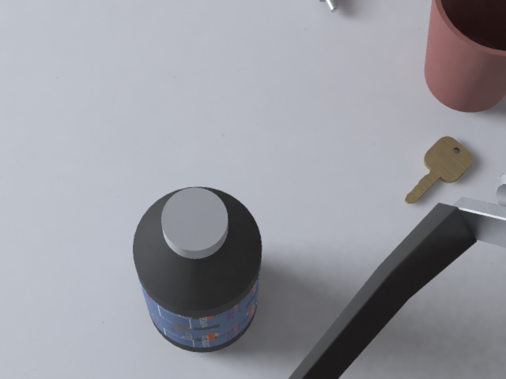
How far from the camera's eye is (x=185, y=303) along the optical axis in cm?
53.2

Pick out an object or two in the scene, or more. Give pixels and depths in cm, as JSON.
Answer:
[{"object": "key", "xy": [442, 166], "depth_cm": 66.8}]

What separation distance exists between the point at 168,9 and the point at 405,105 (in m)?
0.161

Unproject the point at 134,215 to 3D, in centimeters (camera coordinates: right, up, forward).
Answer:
(-7.0, -1.5, 65.8)

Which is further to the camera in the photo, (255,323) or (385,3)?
(385,3)

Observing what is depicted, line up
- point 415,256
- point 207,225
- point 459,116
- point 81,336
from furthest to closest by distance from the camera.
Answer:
point 459,116, point 81,336, point 207,225, point 415,256

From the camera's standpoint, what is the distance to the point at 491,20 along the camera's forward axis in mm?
679

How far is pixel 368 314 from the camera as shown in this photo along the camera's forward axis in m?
0.375

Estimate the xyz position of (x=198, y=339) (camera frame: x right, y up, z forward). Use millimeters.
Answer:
(-29, -80, 597)

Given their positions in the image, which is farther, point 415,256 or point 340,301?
point 340,301

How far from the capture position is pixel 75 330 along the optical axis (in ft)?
2.083

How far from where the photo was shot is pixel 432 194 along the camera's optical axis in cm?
66.6

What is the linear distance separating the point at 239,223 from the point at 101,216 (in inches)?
5.91

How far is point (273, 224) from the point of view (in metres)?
0.658

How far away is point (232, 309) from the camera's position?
55.4cm

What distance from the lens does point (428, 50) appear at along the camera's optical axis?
2.141ft

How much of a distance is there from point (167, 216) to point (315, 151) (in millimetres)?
191

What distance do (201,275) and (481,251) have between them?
8.18 inches
